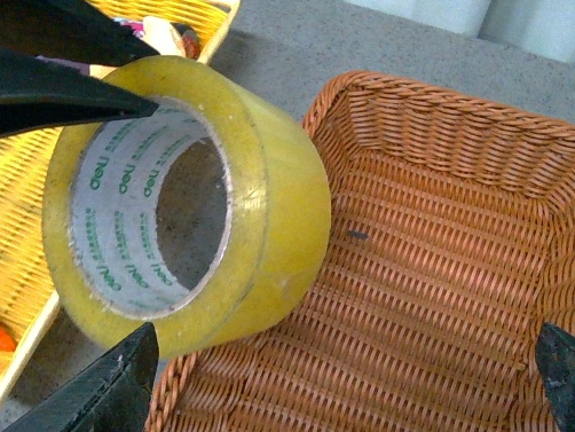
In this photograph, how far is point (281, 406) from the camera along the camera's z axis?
298 mm

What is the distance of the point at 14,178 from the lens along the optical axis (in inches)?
16.55

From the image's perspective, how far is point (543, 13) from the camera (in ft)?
1.438

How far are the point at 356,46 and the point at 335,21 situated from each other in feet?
0.152

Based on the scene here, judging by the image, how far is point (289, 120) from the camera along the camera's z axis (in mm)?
181

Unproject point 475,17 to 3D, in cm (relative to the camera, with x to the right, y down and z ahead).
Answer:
(19.5, -20.5, 47.0)

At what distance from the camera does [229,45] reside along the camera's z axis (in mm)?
494

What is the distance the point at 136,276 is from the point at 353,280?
0.602ft

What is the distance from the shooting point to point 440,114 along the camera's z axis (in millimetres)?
357

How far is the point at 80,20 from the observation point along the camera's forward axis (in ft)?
0.507

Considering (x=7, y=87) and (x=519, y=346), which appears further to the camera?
(x=519, y=346)

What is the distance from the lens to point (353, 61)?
0.470m

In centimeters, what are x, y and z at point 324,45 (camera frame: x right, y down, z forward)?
(3.9, -18.0, 48.6)

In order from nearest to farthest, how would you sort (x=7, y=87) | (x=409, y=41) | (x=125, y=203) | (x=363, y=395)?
(x=7, y=87) → (x=125, y=203) → (x=363, y=395) → (x=409, y=41)

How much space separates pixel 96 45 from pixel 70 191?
5.8cm

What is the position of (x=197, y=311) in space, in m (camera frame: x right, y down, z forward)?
(-0.030, 0.032, 0.152)

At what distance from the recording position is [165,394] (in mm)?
259

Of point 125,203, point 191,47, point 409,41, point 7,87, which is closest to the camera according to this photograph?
point 7,87

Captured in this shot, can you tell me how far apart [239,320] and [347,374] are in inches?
6.99

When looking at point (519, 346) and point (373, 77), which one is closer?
point (519, 346)

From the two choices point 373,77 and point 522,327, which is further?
point 373,77

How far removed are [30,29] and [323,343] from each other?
0.247 metres

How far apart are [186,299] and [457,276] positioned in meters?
0.241
